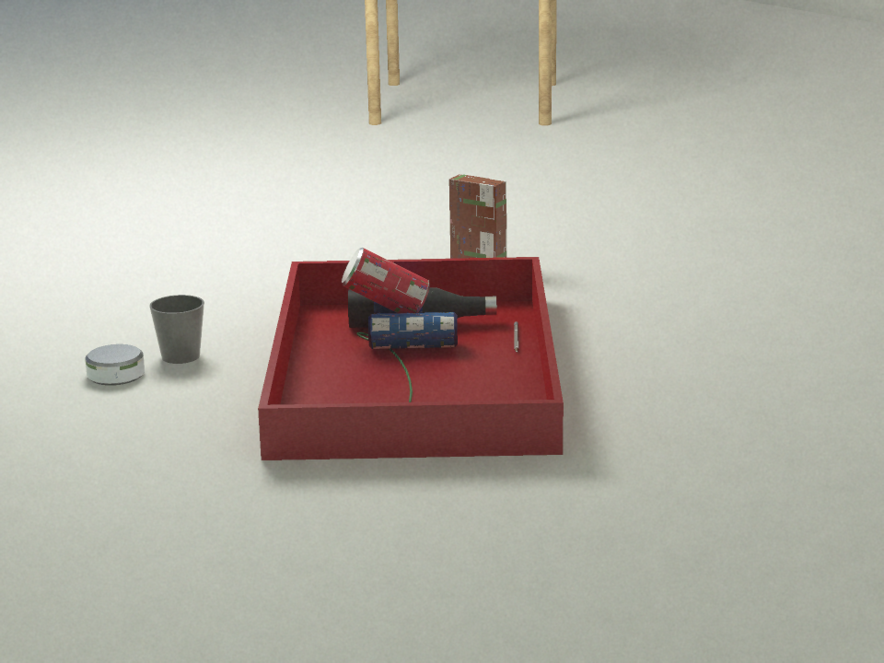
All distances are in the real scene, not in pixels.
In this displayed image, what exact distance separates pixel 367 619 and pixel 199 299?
0.874 metres

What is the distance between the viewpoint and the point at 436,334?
8.951 feet

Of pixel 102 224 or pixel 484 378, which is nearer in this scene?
pixel 484 378

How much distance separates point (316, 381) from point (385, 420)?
0.289 metres

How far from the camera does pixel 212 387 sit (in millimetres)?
2645

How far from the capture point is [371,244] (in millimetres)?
3254

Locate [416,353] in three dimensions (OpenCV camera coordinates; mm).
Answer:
(-38, 33, 2747)

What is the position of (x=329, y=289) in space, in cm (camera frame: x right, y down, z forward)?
(-18.3, -6.8, 294.4)

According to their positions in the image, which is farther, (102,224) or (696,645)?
(102,224)

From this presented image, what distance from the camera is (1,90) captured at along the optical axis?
14.556 feet

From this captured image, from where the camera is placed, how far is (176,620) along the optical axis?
6.616ft

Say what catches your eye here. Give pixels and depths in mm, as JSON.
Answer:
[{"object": "cup", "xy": [178, 327], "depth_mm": 2704}]

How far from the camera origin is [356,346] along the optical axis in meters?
2.777

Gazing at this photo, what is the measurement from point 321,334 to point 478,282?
0.931ft

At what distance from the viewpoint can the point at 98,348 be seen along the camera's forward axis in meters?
2.702

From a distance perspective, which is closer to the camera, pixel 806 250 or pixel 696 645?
pixel 696 645

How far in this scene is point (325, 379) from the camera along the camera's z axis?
2.655m

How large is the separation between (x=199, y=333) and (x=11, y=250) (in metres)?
0.686
